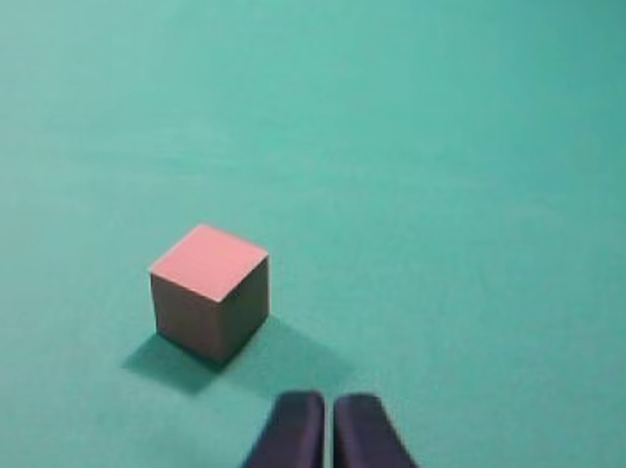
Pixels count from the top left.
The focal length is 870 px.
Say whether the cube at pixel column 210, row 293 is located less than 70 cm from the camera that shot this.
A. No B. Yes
B.
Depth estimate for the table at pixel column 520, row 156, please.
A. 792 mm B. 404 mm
B.
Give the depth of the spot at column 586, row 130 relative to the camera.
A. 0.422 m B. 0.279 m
A.
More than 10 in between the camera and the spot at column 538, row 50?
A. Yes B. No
A.
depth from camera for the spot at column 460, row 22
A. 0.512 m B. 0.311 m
A.
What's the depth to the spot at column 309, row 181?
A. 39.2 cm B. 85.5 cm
A.
